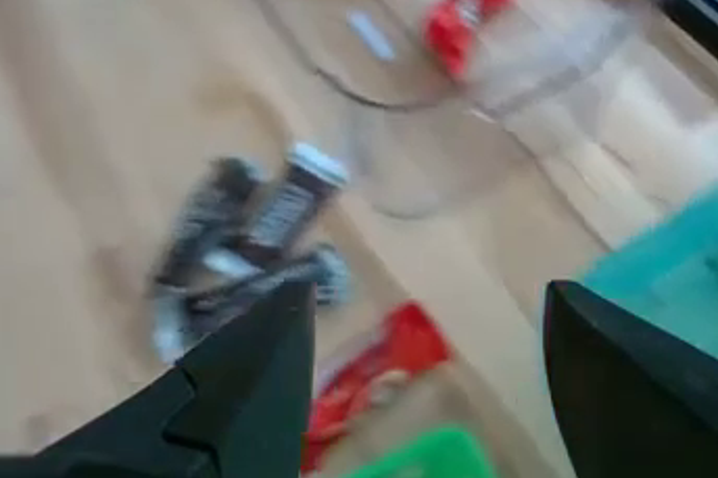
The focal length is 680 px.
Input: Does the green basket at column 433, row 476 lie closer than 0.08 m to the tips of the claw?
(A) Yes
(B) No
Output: B
